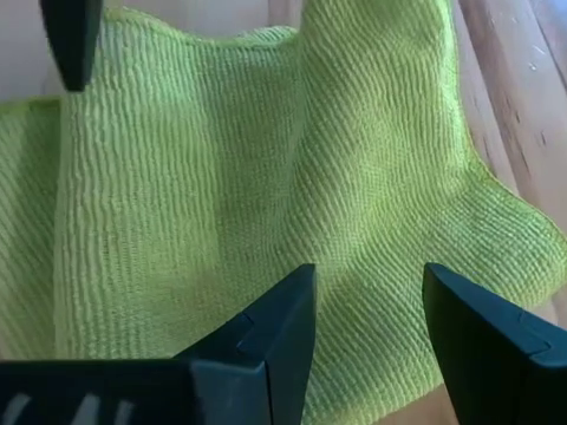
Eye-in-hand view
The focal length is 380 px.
What is the two-direction offset between the gripper axis and the lime green towel @ (255, 154)?
3.8 cm left, 2.8 cm up
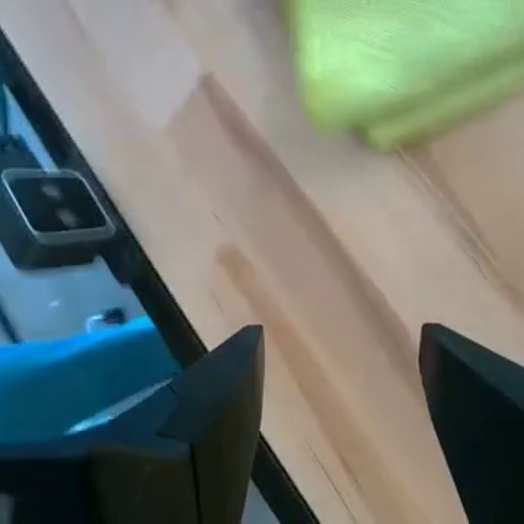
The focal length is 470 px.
What is the two-direction offset between the gripper axis and the lime green towel @ (408, 63)?
3.0 cm right, 6.4 cm up
